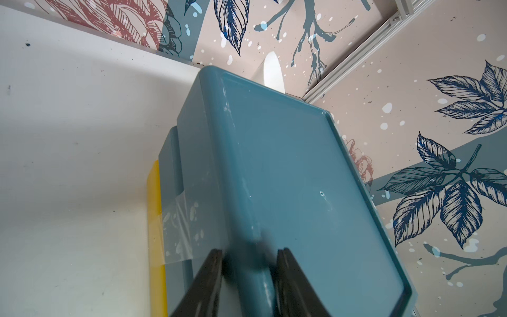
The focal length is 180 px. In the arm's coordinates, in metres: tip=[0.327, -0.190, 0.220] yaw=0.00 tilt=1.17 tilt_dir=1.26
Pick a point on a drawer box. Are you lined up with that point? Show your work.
Drawer box: at (301, 178)
Spot straight below the gripper: (250, 255)
Offset right in the picture ~ 0.055 m
Offset up in the picture ~ 0.060 m
Picture right, in the arm's axes = (cos(yaw), sin(yaw)) = (cos(0.00), sin(0.00)) = (1.000, 0.000)
Picture up, in the arm's axes = (-sin(yaw), cos(yaw)) = (0.000, 1.000)
Move = offset right * picture right + offset up * picture up = 0.055 * (1.000, 0.000) + 0.060 * (0.000, 1.000) = (0.055, 0.060) m
New position = tip + move = (0.327, -0.190) + (0.055, 0.060) = (0.382, -0.130) m
Length of the move = sqrt(0.055**2 + 0.060**2) = 0.081 m
Lined up (within 0.02 m)? 0.081 >= 0.02, so no
